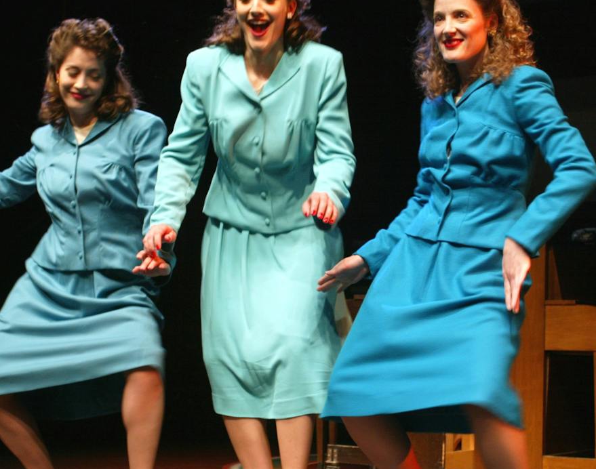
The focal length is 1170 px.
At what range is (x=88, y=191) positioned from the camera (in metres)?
3.20

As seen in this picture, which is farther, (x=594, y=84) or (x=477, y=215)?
(x=594, y=84)

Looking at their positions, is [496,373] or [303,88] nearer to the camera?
[496,373]

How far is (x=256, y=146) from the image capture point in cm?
301

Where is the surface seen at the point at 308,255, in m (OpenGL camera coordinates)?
(0.03, -0.05, -2.98)

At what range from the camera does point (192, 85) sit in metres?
3.12

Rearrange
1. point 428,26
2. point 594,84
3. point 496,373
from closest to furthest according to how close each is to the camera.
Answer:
point 496,373, point 428,26, point 594,84

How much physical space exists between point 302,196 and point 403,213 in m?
0.33

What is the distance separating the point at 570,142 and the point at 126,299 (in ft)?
4.09

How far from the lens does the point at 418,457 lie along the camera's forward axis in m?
4.88

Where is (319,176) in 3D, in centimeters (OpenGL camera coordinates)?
(5, 14, -294)

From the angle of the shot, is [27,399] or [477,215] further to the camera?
[27,399]

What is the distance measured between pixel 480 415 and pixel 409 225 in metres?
0.52

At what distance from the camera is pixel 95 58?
10.8 feet

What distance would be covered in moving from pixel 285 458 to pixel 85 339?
62 cm

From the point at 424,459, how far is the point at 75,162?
2299 mm

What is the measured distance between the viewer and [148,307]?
315cm

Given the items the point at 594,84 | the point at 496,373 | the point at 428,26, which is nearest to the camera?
the point at 496,373

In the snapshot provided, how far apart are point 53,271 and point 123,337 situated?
1.09 ft

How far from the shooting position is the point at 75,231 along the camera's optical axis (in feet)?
10.5

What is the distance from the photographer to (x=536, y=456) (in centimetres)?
486

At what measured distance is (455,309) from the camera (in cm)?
255

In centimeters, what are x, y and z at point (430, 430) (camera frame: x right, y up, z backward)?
(31, -45, -270)
